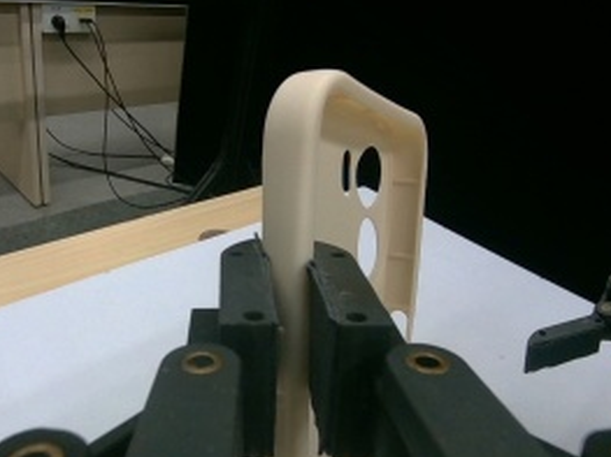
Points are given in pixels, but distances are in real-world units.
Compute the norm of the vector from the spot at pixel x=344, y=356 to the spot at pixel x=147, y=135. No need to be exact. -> 188 cm
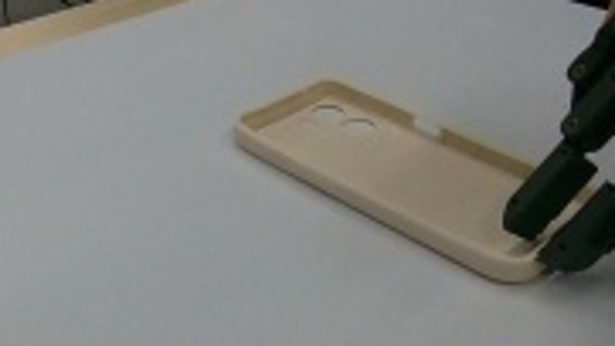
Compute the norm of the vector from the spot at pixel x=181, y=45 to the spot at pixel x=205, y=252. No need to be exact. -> 22 cm
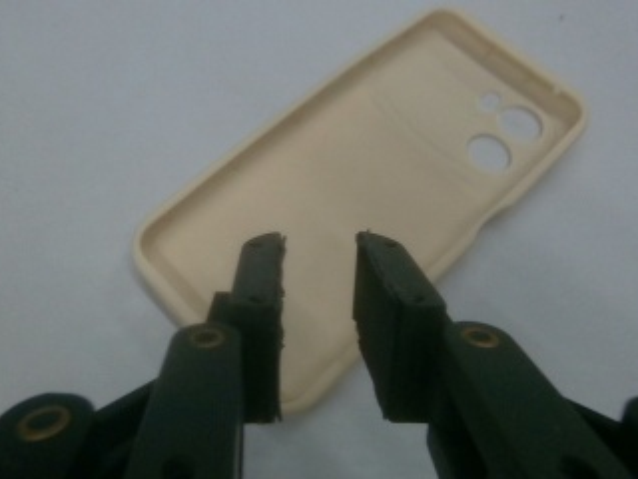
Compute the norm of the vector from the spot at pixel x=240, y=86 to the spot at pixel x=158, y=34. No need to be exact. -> 5 cm
